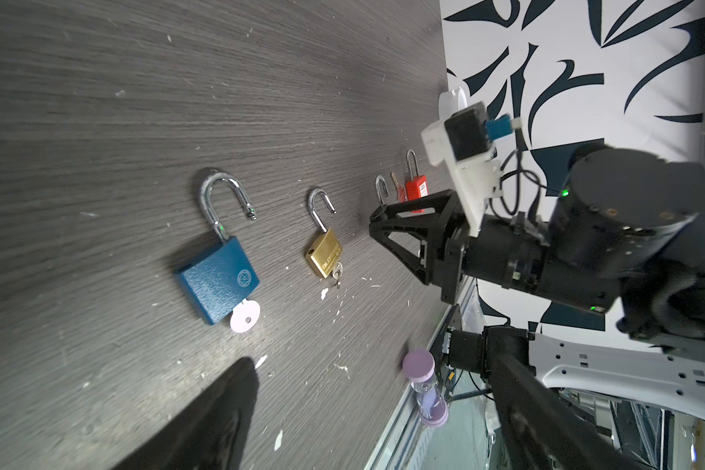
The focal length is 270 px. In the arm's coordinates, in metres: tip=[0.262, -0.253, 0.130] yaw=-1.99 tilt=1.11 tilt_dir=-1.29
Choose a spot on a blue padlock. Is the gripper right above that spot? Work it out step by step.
Blue padlock: pixel (218, 280)
Where the gripper would land: (202, 332)
Gap right in the image: about -0.001 m
Gap up in the image: about 0.028 m
Image right, in the arm's axes = (cos(yaw), sin(yaw)) = (cos(-1.99), sin(-1.99)) = (-0.407, -0.913)
Image up, in the arm's axes = (-sin(yaw), cos(yaw)) = (0.913, -0.407)
Move = gap right * image right + gap up * image up = -0.001 * (-0.407, -0.913) + 0.028 * (0.913, -0.407) = (0.026, -0.010) m
Goal = tip + move = (0.262, -0.253) + (0.026, -0.010) = (0.288, -0.263) m
Distance to move = sqrt(0.026^2 + (-0.010)^2) = 0.028 m
Lined up (within 0.02 m)? 0.028 >= 0.02, so no
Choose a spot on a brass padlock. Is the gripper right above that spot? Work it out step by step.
Brass padlock: pixel (324, 253)
Where the gripper would land: (202, 332)
Gap right in the image: about 0.092 m
Gap up in the image: about 0.046 m
Image right, in the arm's axes = (cos(yaw), sin(yaw)) = (cos(-1.99), sin(-1.99)) = (-0.407, -0.913)
Image up, in the arm's axes = (-sin(yaw), cos(yaw)) = (0.913, -0.407)
Move = gap right * image right + gap up * image up = 0.092 * (-0.407, -0.913) + 0.046 * (0.913, -0.407) = (0.005, -0.103) m
Goal = tip + move = (0.262, -0.253) + (0.005, -0.103) = (0.267, -0.356) m
Distance to move = sqrt(0.005^2 + (-0.103)^2) = 0.103 m
Lined up (within 0.02 m)? 0.103 >= 0.02, so no
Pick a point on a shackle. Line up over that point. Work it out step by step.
Shackle: pixel (218, 176)
Where the gripper would land: (202, 332)
Gap right in the image: about -0.002 m
Gap up in the image: about 0.087 m
Image right, in the arm's axes = (cos(yaw), sin(yaw)) = (cos(-1.99), sin(-1.99)) = (-0.407, -0.913)
Image up, in the arm's axes = (-sin(yaw), cos(yaw)) = (0.913, -0.407)
Move = gap right * image right + gap up * image up = -0.002 * (-0.407, -0.913) + 0.087 * (0.913, -0.407) = (0.080, -0.034) m
Goal = tip + move = (0.262, -0.253) + (0.080, -0.034) = (0.342, -0.287) m
Distance to move = sqrt(0.080^2 + (-0.034)^2) = 0.087 m
Already lined up (within 0.02 m)? 0.087 >= 0.02, so no
